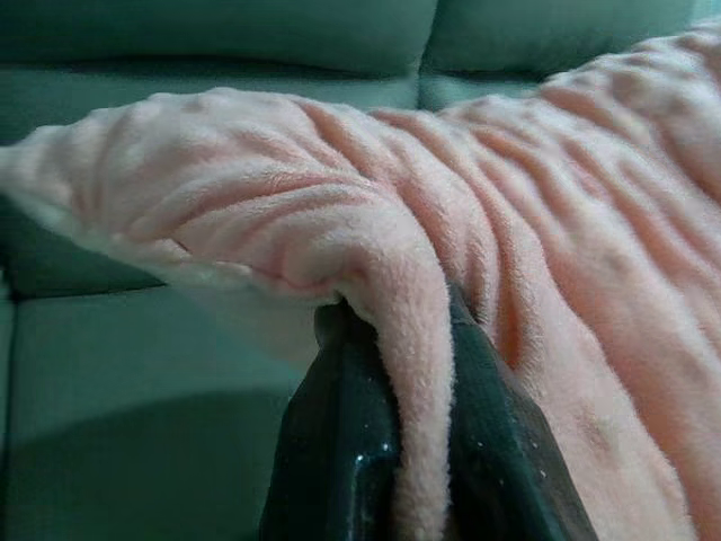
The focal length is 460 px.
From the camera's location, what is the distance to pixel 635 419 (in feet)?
0.32

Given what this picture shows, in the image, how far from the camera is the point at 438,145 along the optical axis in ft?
0.43

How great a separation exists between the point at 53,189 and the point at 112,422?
1.165ft

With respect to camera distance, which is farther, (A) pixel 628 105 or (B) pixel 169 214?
(A) pixel 628 105

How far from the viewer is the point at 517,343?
9.3cm

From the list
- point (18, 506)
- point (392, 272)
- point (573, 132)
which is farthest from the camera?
point (18, 506)

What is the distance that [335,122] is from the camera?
128mm

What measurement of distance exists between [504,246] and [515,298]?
14 mm

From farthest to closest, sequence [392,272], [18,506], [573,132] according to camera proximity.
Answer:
1. [18,506]
2. [573,132]
3. [392,272]

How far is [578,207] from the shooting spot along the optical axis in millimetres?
127

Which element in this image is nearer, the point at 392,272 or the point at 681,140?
the point at 392,272

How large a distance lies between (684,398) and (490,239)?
54 millimetres

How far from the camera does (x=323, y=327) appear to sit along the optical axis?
0.07m

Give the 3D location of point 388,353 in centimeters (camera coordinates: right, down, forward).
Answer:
(0.3, 1.2, 6.3)

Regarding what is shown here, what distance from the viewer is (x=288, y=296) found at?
0.293 feet

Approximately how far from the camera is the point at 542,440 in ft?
0.20

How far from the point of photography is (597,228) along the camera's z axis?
12.3cm

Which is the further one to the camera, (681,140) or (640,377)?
(681,140)

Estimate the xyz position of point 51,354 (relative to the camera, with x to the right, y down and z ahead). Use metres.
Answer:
(-0.320, 0.088, 0.462)

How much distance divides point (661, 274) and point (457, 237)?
6.2 centimetres

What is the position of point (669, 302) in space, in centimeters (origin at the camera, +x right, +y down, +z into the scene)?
(7.5, 0.9, 11.4)

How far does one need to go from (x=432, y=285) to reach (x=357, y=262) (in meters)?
0.01

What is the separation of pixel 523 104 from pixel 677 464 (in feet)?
0.42
